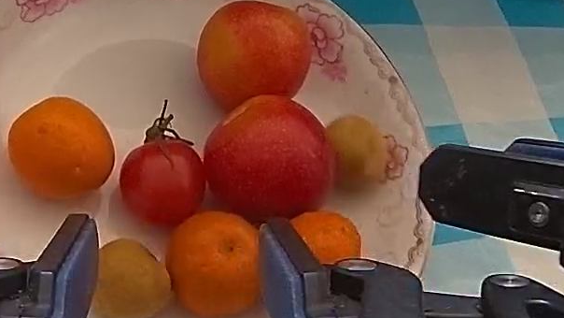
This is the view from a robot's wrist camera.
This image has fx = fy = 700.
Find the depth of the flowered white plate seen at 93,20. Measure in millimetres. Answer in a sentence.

From the viewpoint of this photo, the flowered white plate seen at 93,20 is 278 mm away.

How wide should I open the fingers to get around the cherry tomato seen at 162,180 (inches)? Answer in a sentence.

The cherry tomato seen at 162,180 measures 1.1 in across.

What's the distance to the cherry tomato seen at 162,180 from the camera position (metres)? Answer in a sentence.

The estimated depth of the cherry tomato seen at 162,180 from the camera is 0.227 m.

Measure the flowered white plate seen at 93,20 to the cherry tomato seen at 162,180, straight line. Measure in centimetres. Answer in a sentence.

The distance separating the flowered white plate seen at 93,20 and the cherry tomato seen at 162,180 is roughly 8.2 cm.

